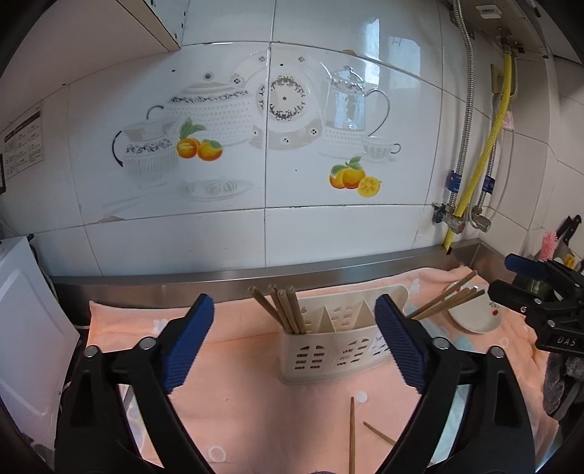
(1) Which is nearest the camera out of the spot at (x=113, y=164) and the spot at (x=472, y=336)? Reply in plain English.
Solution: the spot at (x=113, y=164)
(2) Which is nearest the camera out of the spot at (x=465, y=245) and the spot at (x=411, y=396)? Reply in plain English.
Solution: the spot at (x=411, y=396)
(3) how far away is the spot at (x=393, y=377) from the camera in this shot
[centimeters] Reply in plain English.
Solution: I'd estimate 30.2 cm.
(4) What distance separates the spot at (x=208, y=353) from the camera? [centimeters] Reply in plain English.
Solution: Roughly 33.0 cm.
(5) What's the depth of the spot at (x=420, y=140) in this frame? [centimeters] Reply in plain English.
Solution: Somewhere near 34.2 cm.
